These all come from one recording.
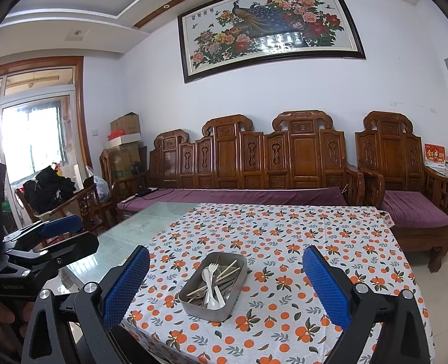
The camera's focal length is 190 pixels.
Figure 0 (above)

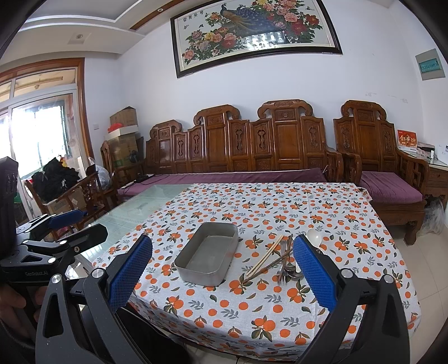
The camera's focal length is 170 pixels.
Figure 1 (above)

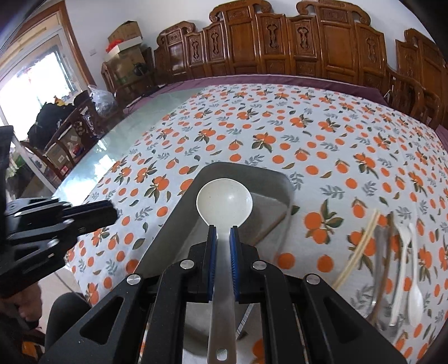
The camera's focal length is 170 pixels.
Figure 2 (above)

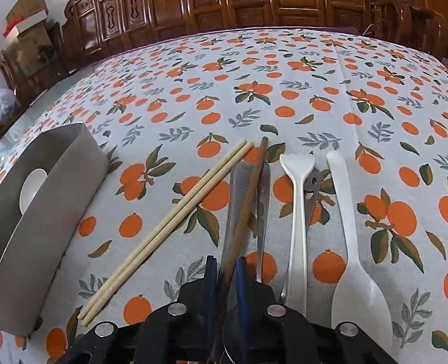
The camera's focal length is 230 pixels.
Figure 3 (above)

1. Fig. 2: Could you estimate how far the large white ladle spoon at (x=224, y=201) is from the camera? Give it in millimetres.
approx. 169 mm
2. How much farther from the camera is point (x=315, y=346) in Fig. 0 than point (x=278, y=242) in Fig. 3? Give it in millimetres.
95 mm
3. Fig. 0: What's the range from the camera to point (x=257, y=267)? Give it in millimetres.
approx. 524 mm
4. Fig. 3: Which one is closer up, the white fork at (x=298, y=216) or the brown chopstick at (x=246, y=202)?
the white fork
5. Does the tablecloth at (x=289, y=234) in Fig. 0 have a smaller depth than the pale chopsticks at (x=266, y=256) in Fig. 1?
nope
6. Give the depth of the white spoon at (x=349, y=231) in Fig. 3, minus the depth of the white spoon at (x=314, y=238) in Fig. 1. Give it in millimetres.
-332 mm
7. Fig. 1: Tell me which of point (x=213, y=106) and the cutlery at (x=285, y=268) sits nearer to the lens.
the cutlery at (x=285, y=268)
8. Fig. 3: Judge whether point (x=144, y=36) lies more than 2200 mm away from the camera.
nope
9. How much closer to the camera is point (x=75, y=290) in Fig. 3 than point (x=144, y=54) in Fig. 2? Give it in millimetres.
1246 mm
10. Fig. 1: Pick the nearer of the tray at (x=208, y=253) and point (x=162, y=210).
the tray at (x=208, y=253)
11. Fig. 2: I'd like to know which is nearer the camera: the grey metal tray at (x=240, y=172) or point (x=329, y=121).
the grey metal tray at (x=240, y=172)
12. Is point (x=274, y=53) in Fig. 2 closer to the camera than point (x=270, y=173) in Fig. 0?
yep
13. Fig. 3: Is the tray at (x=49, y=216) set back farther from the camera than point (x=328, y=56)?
nope
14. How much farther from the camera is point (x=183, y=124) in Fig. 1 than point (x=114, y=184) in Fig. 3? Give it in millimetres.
1692 mm
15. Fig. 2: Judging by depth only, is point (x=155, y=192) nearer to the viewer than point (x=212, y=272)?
nope
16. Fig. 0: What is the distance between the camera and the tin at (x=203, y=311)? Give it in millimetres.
approx. 343 mm
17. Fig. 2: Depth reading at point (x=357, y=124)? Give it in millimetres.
approx. 300 mm
